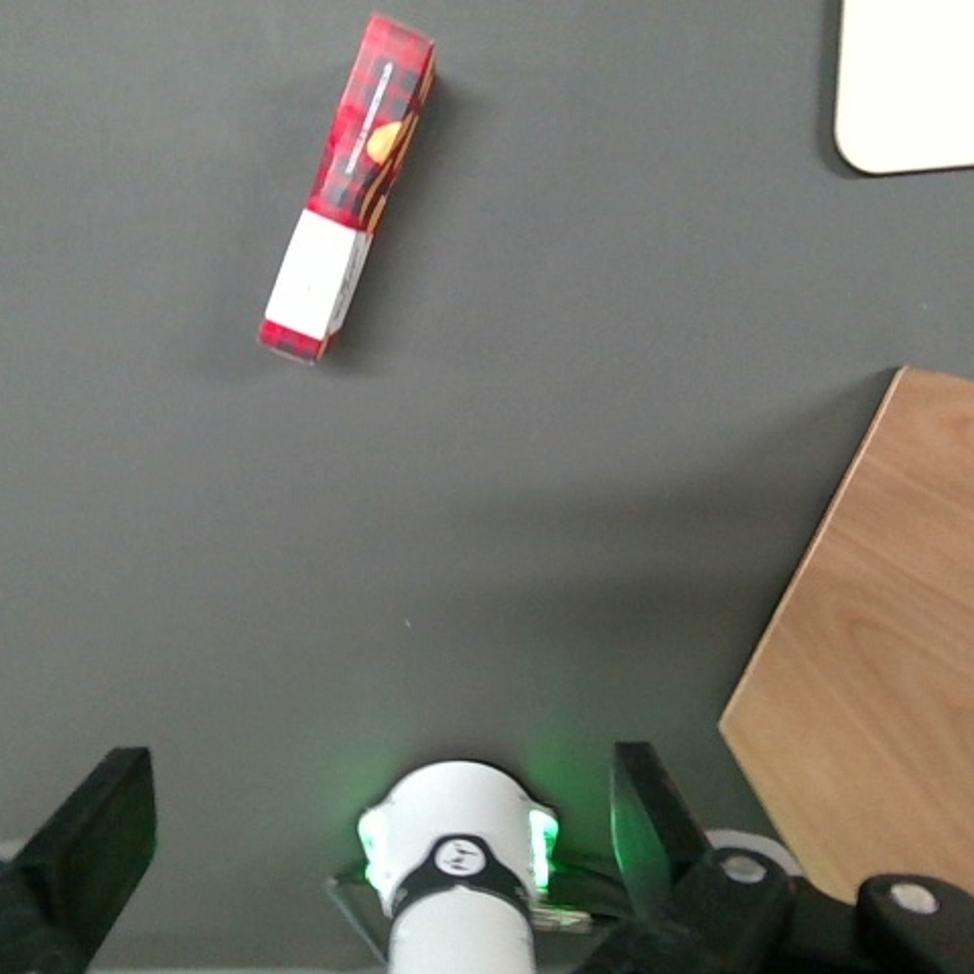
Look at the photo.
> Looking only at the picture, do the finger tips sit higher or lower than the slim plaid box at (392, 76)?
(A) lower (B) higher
(A)
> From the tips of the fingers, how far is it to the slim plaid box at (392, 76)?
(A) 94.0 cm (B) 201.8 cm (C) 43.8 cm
(C)
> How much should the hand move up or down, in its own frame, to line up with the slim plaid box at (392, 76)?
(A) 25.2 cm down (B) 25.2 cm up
(B)
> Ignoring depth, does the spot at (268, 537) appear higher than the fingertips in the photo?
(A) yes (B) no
(A)
